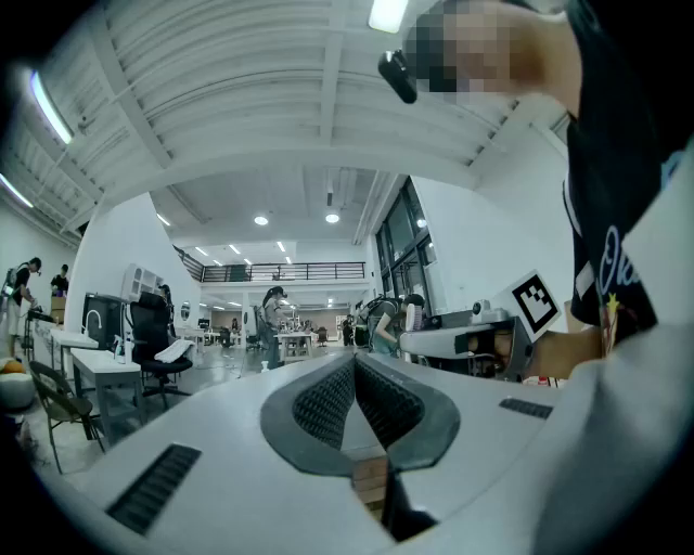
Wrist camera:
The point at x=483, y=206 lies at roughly 169 centimeters from the camera.
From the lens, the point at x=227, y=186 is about 466 centimeters away.
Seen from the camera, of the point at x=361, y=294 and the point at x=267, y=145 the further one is the point at x=361, y=294.
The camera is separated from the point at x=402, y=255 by 436 centimeters.
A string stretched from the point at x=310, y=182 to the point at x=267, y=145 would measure 470 centimeters.
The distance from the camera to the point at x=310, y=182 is 531 centimeters.
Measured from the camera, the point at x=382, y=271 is 614 centimeters away.
